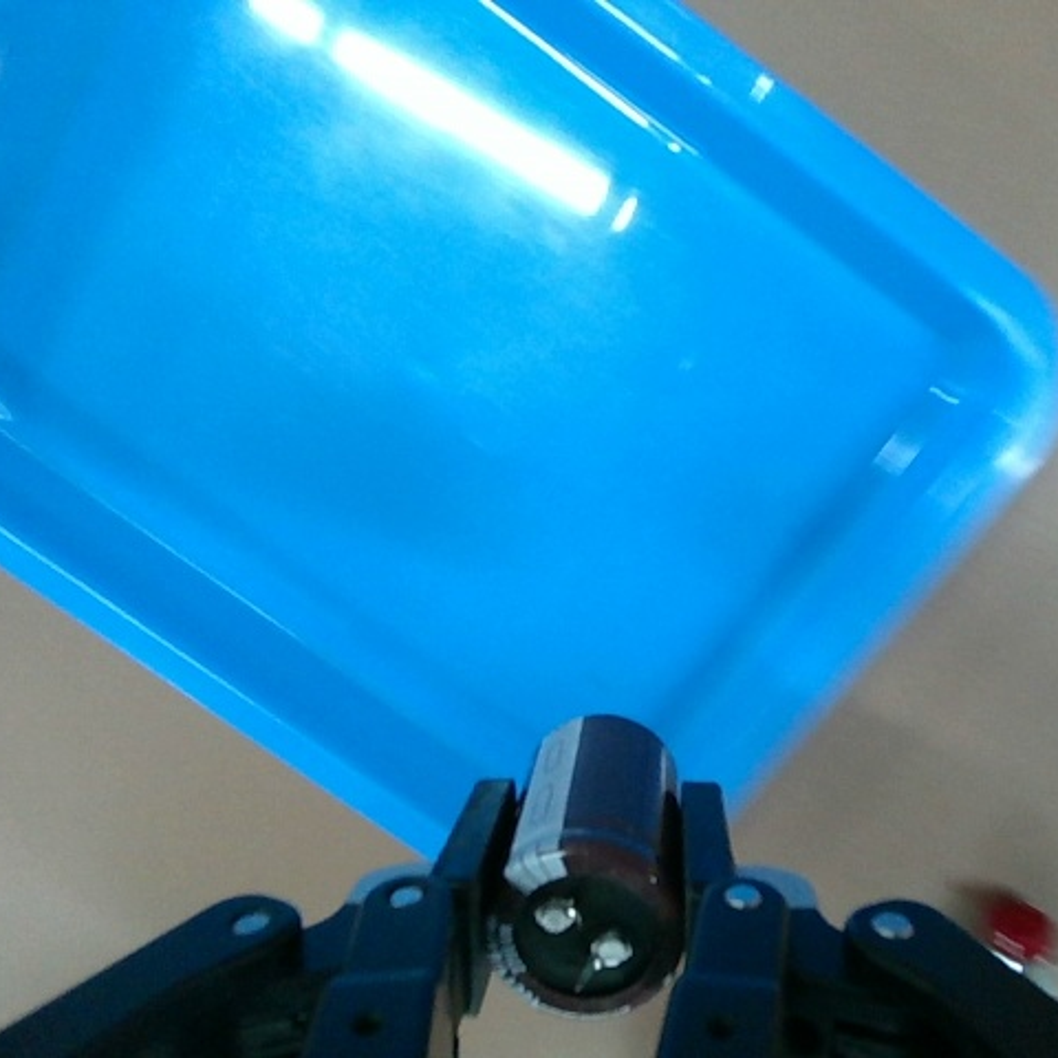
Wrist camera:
[INFO] width (the capacitor at (591, 849)): 2.6 centimeters
[INFO] object length the capacitor at (591, 849): 4.9 centimeters
[INFO] camera range to the capacitor at (591, 849): 12.3 centimeters
